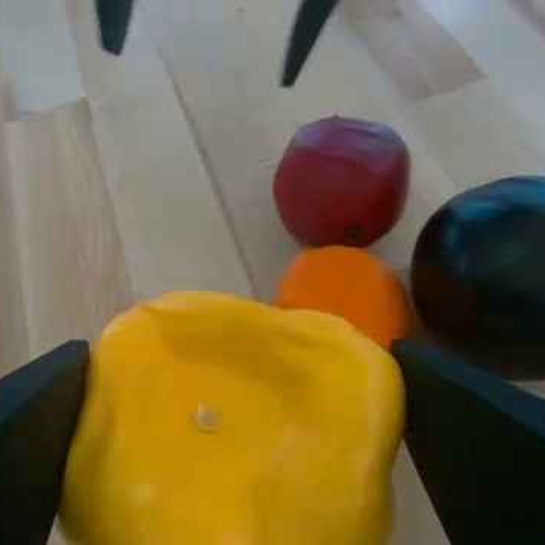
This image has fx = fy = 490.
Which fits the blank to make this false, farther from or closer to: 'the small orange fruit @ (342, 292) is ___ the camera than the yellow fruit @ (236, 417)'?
Closer to.
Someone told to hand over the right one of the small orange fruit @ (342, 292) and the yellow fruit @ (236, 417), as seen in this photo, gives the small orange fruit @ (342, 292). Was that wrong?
No.
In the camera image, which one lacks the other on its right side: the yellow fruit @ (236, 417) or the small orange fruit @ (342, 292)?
The small orange fruit.
